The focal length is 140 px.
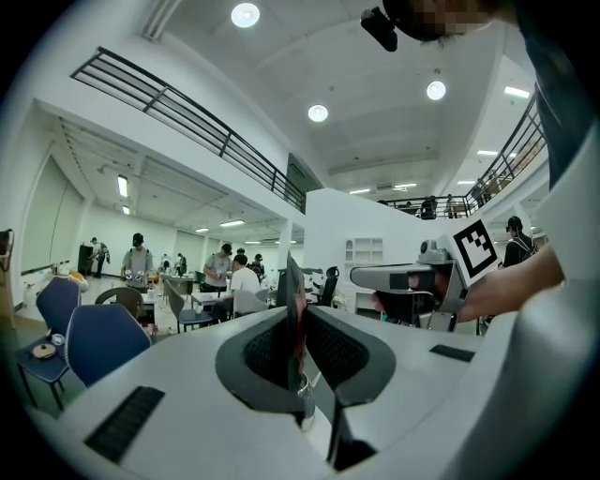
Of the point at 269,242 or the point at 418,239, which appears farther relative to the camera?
the point at 269,242

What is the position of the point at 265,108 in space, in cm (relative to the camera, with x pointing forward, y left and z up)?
(346.8, 108.2, 404.3)

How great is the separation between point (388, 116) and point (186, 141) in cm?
649.5

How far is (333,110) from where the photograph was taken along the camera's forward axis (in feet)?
13.629

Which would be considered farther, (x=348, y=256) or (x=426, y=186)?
(x=426, y=186)

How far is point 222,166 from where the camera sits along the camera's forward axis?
8.004 feet

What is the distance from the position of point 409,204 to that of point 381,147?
2981mm

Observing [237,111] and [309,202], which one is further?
[309,202]

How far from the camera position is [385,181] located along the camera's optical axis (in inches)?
305.29

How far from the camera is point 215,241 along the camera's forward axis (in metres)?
7.775

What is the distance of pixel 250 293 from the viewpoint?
1.793 m

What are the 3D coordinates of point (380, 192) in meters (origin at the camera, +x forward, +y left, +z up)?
(8.605, -5.366, 3.008)

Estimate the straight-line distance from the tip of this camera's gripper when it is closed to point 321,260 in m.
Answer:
4.453

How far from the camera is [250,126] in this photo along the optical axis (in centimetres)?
340.8

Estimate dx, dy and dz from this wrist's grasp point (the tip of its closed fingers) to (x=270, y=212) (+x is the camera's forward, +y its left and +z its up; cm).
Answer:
(376.2, 84.1, 74.9)

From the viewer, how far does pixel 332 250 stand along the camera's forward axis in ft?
14.354

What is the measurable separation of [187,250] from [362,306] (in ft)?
26.950

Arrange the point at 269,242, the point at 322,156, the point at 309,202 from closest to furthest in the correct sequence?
the point at 309,202 < the point at 322,156 < the point at 269,242

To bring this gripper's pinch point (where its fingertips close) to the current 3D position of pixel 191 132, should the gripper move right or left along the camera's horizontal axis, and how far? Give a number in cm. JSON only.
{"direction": "left", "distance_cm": 210.1}

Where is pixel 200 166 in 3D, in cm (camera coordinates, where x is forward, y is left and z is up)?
(204.4, 176.4, 125.0)

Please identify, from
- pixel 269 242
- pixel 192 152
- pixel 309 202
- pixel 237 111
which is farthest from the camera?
pixel 269 242

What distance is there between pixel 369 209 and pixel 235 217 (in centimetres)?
474.4

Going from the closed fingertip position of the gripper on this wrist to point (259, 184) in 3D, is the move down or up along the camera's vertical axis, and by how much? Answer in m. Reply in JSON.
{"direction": "up", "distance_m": 1.376}

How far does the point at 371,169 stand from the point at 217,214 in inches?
309.87

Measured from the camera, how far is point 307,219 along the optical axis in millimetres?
5141

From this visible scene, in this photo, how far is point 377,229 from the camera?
3.902 m

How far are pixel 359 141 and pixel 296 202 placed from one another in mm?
4055
